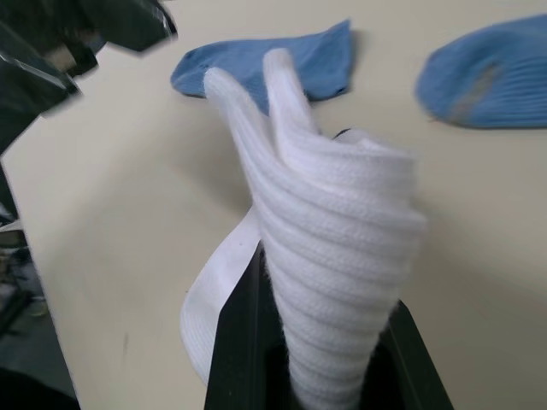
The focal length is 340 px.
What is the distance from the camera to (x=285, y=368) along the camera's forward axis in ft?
0.19

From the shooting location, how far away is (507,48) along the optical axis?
6.49 inches

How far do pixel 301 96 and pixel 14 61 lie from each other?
72mm

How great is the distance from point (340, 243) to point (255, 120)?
0.097ft

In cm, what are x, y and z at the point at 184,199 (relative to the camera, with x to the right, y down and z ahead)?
(-6.8, -0.3, 25.2)

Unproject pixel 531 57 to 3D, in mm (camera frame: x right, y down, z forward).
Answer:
(122, -69, 158)

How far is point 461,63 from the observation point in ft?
0.57

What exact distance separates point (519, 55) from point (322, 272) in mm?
175

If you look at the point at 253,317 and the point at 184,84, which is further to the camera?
the point at 184,84

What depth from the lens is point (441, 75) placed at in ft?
0.59

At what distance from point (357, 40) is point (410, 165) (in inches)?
9.26

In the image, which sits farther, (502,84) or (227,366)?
(502,84)

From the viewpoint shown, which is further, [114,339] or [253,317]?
[114,339]

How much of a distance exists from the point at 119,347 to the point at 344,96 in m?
0.22

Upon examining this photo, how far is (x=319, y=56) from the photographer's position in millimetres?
256

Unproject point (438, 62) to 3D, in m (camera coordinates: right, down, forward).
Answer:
(0.090, -0.077, 0.182)

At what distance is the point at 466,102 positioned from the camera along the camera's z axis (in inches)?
6.78

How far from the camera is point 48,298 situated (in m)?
0.27

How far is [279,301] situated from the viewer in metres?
0.06

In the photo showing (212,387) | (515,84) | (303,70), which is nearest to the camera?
(212,387)

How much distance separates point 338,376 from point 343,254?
21mm

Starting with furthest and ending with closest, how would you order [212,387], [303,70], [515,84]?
[303,70] > [515,84] > [212,387]

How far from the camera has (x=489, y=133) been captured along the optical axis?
165mm
